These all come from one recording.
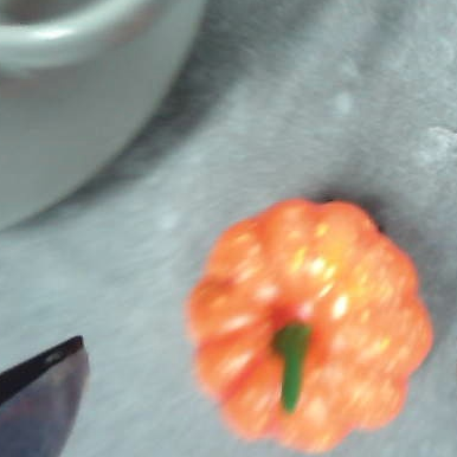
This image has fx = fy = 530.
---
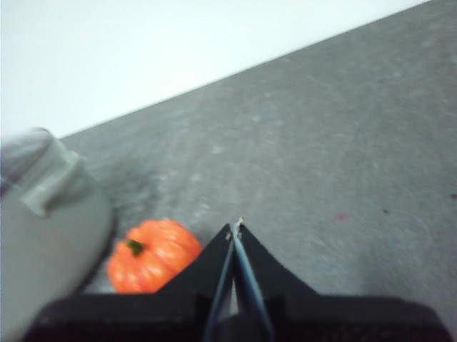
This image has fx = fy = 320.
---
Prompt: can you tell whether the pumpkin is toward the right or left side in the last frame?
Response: Left.

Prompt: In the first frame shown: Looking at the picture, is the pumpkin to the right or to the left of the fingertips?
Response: Right.

